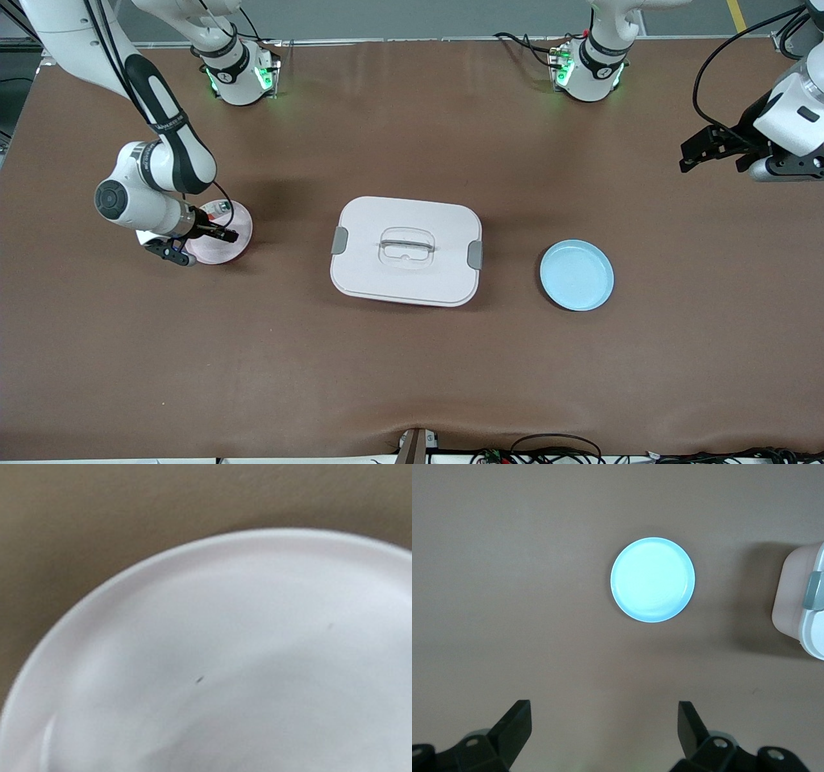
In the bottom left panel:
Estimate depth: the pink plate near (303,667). Maybe 16.7 cm.
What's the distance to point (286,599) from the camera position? The depth is 15.9 cm.
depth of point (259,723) Looks like 17.2 cm.
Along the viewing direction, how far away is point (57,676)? That's 16.3 cm.
